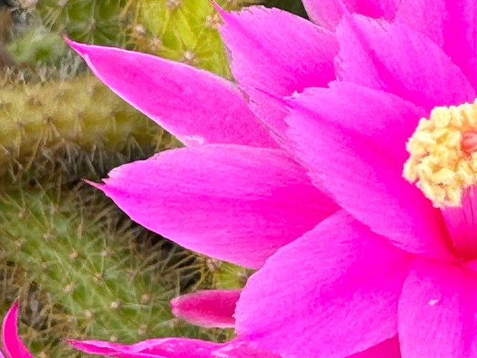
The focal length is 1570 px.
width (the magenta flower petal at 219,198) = 10 millimetres.
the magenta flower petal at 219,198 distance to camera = 143 millimetres.
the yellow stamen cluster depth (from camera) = 138 millimetres.
